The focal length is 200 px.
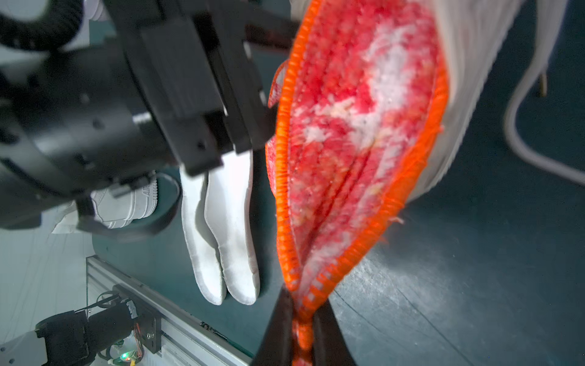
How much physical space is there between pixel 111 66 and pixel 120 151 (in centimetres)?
3.1

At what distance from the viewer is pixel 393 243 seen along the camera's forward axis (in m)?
0.178

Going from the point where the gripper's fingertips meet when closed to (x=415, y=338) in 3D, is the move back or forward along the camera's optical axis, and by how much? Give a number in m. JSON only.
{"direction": "forward", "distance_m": 0.073}

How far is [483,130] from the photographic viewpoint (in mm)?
148

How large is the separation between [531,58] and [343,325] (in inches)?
9.58

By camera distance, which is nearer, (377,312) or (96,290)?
(377,312)

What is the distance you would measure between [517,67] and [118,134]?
0.236 meters

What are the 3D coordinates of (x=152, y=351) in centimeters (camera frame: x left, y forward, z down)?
(26.0, 37.2, 29.1)

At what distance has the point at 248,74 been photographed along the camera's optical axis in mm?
93

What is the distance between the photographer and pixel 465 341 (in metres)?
0.152

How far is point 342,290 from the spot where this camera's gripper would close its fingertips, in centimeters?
12.5

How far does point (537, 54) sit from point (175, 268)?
18.88 inches

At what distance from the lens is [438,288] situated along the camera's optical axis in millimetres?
161

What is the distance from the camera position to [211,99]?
0.290ft

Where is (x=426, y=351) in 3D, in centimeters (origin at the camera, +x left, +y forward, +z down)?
(-10.5, 16.5, 12.9)

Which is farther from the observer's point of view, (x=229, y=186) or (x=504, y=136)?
(x=229, y=186)

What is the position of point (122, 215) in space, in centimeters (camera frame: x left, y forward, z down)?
(30.1, 35.5, 5.7)

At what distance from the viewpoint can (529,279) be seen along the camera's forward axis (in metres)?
0.135

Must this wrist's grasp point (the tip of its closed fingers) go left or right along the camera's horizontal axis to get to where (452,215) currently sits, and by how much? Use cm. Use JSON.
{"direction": "right", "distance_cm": 12.0}

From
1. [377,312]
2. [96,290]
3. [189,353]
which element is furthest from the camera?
[96,290]

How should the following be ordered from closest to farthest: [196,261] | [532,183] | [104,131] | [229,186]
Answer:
[104,131] < [532,183] < [229,186] < [196,261]

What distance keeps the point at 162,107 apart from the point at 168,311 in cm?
40.0

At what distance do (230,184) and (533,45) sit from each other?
11.16 inches

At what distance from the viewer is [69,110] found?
0.078 metres

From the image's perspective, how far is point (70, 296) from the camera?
1.877 feet

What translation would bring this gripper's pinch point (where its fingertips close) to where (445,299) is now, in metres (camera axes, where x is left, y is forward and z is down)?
(-0.116, 0.063, 0.036)

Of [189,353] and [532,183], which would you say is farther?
[189,353]
